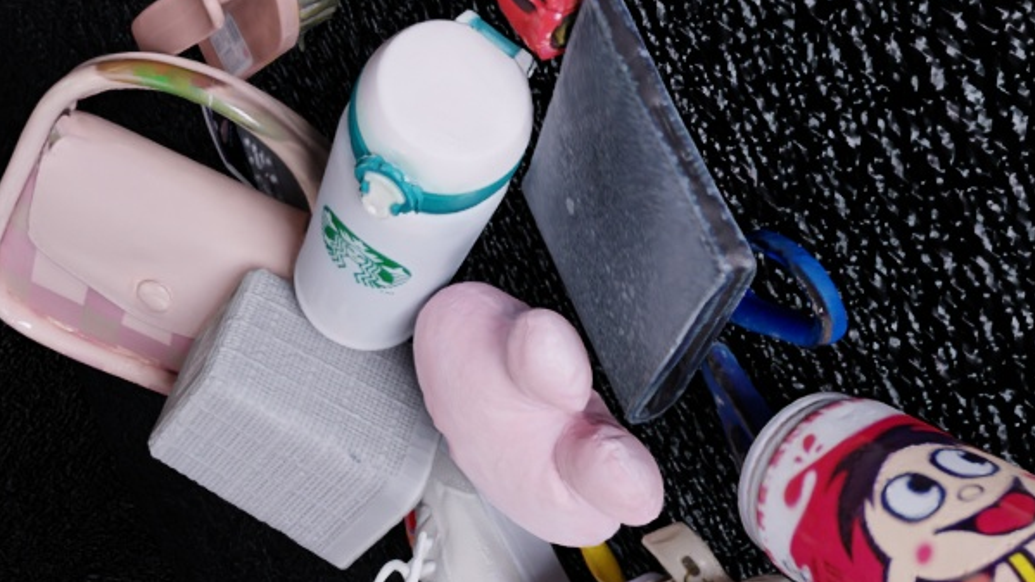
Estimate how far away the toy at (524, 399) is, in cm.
61.9
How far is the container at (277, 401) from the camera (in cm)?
76.3
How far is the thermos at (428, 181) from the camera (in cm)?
61.8
